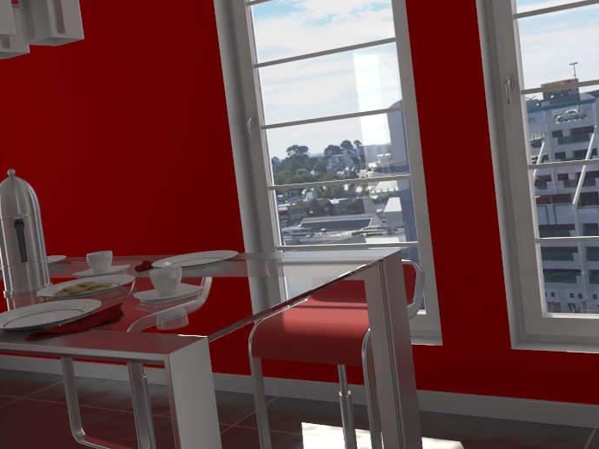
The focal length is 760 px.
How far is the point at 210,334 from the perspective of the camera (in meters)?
1.15

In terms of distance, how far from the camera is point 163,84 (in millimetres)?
3975

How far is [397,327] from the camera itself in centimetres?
171

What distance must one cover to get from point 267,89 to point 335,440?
5.58 ft

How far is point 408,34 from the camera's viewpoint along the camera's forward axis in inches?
132

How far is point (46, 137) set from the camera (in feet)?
14.8

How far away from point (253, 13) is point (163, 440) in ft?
6.84

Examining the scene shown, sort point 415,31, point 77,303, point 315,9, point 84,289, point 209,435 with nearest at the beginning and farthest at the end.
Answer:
point 209,435 → point 77,303 → point 84,289 → point 415,31 → point 315,9

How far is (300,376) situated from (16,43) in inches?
94.1

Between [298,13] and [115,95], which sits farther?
[115,95]

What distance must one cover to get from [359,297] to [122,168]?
7.18ft

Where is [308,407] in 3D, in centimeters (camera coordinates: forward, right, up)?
(368, 4, -87)

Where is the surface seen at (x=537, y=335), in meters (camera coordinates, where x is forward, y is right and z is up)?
(3.30, 1.01, -0.47)

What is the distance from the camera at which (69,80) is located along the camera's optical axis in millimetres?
4331

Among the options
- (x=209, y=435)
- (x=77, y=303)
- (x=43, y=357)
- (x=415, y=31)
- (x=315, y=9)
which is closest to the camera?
(x=209, y=435)

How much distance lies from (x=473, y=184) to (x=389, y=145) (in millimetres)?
475

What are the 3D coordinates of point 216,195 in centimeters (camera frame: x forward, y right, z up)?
(391, -43, 15)

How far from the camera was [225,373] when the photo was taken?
13.3ft

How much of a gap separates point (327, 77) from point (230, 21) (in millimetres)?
629

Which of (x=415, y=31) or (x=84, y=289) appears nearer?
(x=84, y=289)

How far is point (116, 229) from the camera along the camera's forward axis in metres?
4.32

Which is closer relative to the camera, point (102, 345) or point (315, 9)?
point (102, 345)

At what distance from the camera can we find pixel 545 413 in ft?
10.4
